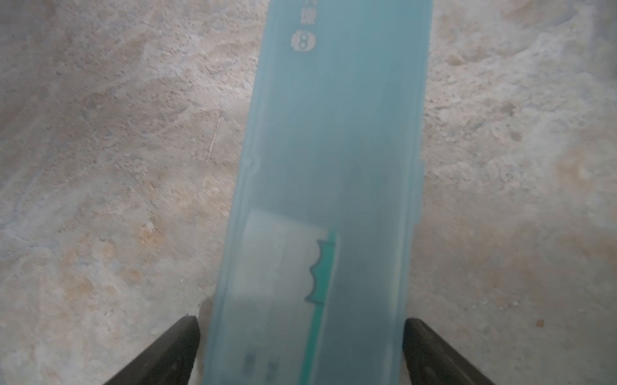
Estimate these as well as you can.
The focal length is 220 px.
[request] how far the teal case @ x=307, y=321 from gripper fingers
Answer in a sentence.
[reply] The separation between the fingertips and the teal case measures 7 millimetres.
